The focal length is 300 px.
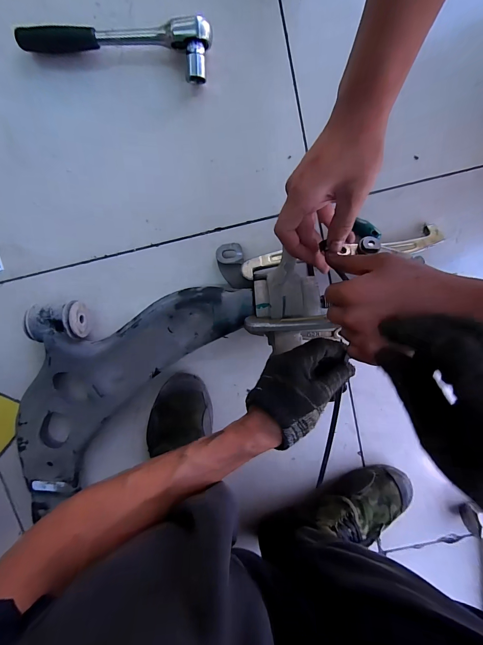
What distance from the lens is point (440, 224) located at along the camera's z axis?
44.9cm

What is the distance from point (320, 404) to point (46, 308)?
377 mm

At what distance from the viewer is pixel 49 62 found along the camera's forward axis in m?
0.417

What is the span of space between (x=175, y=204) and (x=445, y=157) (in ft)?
1.294

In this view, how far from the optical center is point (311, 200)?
0.968 feet

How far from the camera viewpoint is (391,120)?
0.421 m

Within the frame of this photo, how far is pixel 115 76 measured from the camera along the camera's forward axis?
41.3cm

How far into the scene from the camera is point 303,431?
0.315 meters

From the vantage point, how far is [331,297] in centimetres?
30.2

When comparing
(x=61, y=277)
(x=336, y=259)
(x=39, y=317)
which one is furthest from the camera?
(x=61, y=277)

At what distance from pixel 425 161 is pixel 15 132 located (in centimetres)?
58.8

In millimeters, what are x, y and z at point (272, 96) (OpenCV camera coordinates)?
(43, -313, 416)

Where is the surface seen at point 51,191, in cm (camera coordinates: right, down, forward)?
(-27.3, -18.7, 43.1)

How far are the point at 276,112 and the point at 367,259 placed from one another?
0.270m

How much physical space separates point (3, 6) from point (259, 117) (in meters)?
0.372

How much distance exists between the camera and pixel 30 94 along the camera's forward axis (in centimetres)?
42.4

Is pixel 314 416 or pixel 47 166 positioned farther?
pixel 47 166

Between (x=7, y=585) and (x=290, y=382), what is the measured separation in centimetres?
29.2

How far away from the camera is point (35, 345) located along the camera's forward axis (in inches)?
18.35

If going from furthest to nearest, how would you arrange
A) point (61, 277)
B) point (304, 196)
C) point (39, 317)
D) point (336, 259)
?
point (61, 277)
point (39, 317)
point (336, 259)
point (304, 196)

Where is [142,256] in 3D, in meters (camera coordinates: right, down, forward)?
(-0.148, -0.099, 0.448)

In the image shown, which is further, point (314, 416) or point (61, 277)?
point (61, 277)

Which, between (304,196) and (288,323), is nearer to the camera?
(304,196)
